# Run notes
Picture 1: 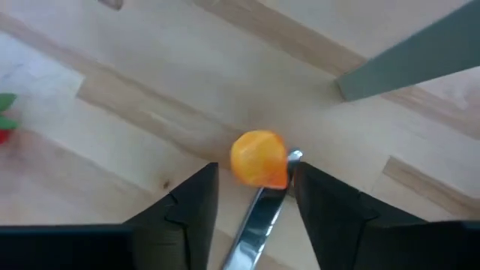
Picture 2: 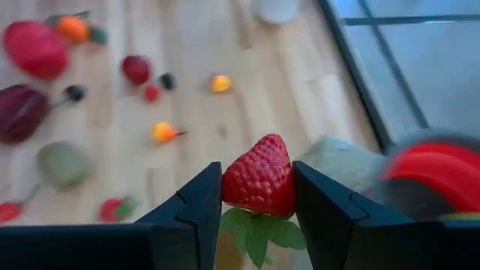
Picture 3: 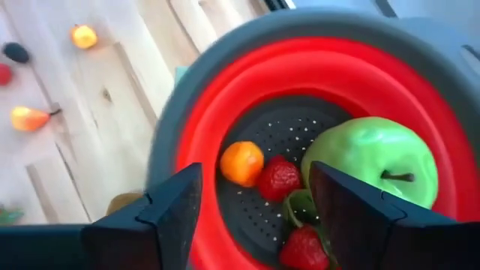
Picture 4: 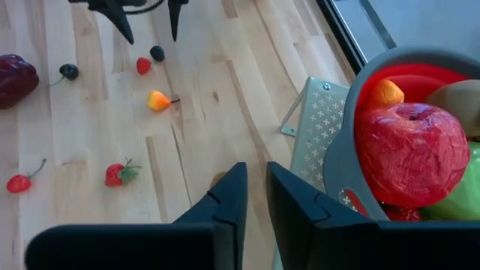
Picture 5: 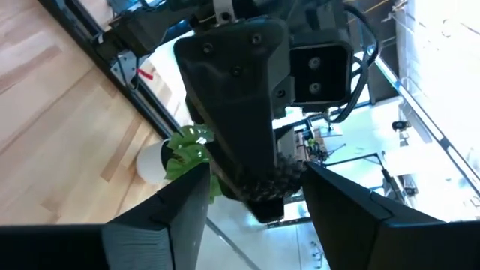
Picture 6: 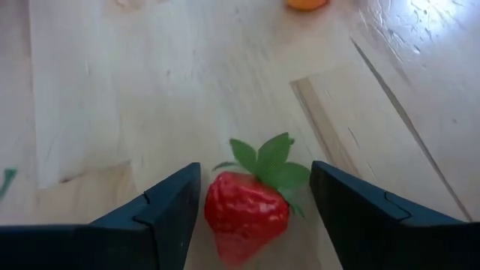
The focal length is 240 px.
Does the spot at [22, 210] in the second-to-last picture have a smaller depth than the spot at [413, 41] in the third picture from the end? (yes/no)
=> yes
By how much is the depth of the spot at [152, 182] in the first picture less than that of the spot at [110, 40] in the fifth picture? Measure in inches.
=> 14.4 in
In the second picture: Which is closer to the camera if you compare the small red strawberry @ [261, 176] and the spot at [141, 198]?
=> the small red strawberry @ [261, 176]
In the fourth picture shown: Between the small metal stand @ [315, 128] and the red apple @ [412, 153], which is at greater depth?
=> the small metal stand
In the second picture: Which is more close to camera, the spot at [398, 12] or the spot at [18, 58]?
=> the spot at [18, 58]
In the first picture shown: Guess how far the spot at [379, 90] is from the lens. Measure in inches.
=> about 4.1 in
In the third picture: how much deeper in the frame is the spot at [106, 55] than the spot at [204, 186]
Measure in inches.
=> about 7.5 in
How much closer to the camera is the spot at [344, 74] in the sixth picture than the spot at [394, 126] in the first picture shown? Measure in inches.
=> 0.8 in
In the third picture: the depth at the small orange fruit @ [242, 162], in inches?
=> about 6.6 in
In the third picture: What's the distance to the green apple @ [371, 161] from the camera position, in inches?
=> about 5.2 in
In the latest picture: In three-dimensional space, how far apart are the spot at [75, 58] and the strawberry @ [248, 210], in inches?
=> about 4.7 in
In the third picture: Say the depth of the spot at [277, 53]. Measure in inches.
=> about 6.0 in
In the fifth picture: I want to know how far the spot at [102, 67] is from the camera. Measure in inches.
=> about 21.2 in
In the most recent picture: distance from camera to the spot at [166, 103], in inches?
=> about 4.6 in
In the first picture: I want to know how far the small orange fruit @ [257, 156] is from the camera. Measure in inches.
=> about 4.7 in
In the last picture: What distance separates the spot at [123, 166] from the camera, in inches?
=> about 4.2 in
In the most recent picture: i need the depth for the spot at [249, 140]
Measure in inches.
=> about 4.3 in
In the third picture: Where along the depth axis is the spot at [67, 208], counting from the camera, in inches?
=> about 11.9 in
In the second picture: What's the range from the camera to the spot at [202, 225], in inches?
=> about 2.6 in
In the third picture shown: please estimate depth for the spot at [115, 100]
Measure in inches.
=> about 13.1 in
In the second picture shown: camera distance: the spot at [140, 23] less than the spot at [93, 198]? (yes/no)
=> no
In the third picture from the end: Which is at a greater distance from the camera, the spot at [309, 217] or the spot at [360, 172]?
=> the spot at [360, 172]
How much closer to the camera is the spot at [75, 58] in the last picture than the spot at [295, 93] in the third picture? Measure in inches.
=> 2.3 in
